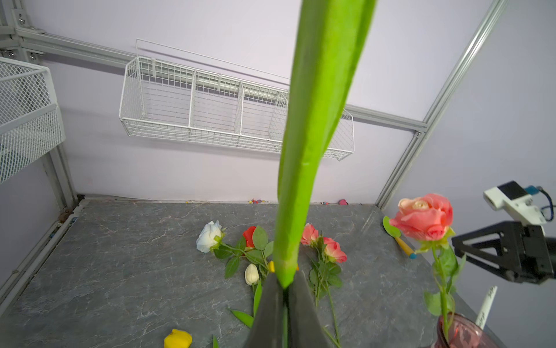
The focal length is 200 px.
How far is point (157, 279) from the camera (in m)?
0.443
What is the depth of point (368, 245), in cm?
71.6
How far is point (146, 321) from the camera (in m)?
0.379
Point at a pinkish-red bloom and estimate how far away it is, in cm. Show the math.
Pixel: (423, 219)
Edge pixels: (412, 237), (435, 194)
Apparent size = √((435 − 412)² + (237 − 194)²) = 49 px
Real size ≈ 6.5 cm
Distance from the camera = focal length × real size ÷ apparent size = 200 × 6.5 ÷ 49 = 26.5 cm
